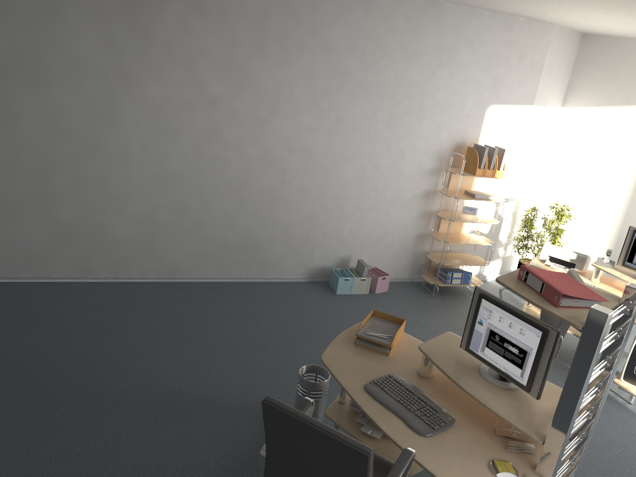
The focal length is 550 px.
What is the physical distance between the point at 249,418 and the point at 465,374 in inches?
60.9

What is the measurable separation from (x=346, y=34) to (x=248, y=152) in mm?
1448

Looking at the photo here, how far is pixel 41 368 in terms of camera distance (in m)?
3.88

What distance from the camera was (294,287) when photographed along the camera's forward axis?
580 cm

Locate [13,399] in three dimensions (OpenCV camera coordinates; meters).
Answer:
(-1.95, 1.03, 3.53)

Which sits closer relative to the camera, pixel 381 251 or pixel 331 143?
pixel 331 143

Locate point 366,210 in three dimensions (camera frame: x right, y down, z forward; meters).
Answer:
(0.52, -0.30, 5.93)

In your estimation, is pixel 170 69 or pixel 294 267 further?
pixel 294 267

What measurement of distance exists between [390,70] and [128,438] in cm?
404

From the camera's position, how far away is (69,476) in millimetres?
3015

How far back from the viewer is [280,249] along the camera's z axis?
5778mm

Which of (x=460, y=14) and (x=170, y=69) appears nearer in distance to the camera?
(x=170, y=69)

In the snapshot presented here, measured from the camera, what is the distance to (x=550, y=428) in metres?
2.41

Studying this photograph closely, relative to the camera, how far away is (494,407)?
2657 mm

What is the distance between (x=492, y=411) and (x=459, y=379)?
0.84 ft

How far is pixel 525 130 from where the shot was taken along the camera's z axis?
6200mm

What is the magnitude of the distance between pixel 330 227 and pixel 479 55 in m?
2.36

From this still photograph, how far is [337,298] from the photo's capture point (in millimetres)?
5690

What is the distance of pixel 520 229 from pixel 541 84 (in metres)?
1.69

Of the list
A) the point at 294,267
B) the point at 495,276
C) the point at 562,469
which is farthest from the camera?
the point at 495,276

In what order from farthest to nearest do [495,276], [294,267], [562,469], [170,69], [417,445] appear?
[495,276], [294,267], [170,69], [562,469], [417,445]

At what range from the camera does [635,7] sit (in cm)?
398

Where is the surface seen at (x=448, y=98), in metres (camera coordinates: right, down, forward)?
(1.36, -1.46, 5.76)
